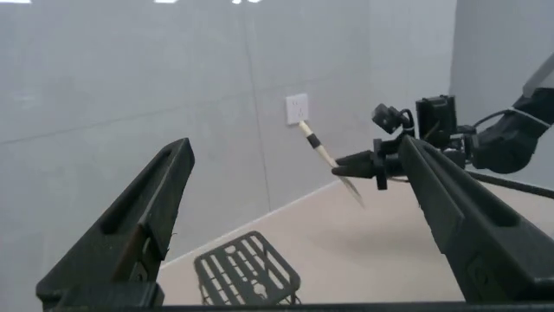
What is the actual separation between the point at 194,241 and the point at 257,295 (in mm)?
454

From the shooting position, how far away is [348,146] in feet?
3.56

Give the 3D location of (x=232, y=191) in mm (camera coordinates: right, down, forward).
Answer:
(-123, 86, 804)

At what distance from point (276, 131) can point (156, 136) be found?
347 millimetres

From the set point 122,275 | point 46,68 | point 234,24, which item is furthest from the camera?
point 234,24

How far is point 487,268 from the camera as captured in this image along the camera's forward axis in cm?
7.7

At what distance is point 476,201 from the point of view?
0.294ft

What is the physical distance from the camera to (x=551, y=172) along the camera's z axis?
1.52 m

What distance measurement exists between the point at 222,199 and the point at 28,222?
0.41 metres

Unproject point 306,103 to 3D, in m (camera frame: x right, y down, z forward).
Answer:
(0.097, -0.179, 0.888)

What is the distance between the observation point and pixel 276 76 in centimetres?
80.0

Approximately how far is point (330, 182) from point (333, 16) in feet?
1.85

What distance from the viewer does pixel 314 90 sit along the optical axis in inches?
35.46

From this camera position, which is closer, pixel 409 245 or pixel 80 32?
pixel 80 32

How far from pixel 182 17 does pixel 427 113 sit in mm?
532

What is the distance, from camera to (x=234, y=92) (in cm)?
73.5

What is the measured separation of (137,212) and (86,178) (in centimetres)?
58.6

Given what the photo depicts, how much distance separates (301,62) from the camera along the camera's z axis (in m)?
0.84

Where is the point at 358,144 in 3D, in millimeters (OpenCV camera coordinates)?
(328, -65, 1121)

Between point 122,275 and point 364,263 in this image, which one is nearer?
point 122,275

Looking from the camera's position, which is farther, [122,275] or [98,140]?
[98,140]

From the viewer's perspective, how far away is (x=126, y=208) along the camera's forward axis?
3.49 inches

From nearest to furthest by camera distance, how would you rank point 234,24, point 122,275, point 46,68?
1. point 122,275
2. point 46,68
3. point 234,24
